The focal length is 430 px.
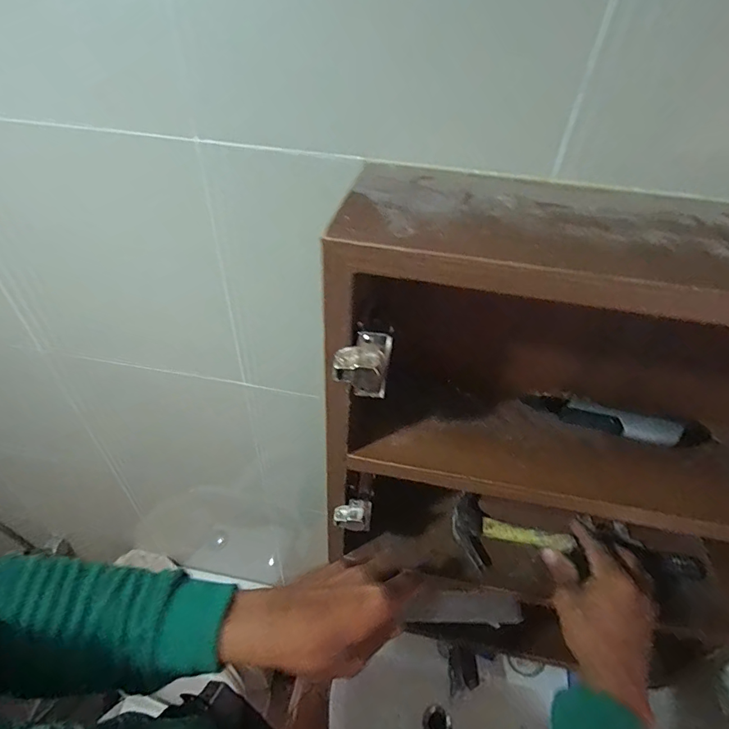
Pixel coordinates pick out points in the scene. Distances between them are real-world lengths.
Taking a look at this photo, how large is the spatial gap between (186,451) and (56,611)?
0.959 m

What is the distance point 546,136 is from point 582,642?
0.627 m

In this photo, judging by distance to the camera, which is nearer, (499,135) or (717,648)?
(717,648)

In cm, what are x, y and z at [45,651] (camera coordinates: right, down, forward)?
(-21.8, 19.7, 29.2)

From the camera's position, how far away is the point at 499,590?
50.2 cm

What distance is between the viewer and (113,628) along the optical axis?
30.6 centimetres

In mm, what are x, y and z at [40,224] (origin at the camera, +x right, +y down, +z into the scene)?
(-448, -194, 590)

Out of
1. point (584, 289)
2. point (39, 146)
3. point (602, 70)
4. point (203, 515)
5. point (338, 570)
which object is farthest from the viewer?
point (203, 515)

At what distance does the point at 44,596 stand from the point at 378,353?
0.293 m

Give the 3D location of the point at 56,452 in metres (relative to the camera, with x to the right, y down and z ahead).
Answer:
(-0.729, 0.208, 1.011)

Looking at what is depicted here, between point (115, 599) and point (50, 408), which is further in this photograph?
point (50, 408)

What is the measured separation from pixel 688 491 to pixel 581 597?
0.141 metres

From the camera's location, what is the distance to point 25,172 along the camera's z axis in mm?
491

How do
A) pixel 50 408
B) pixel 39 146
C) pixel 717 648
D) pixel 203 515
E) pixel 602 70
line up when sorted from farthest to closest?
pixel 203 515 → pixel 50 408 → pixel 602 70 → pixel 717 648 → pixel 39 146

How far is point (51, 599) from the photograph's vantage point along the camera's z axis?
0.304 meters

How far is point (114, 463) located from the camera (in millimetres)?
1110

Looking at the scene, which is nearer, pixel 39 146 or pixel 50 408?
pixel 39 146

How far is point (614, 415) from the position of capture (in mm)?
409

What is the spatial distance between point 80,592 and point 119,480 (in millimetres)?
939

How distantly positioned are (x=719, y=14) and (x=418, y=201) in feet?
1.765

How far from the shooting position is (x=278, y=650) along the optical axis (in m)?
0.311

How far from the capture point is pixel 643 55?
1.790 feet

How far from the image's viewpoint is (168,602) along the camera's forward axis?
12.72 inches
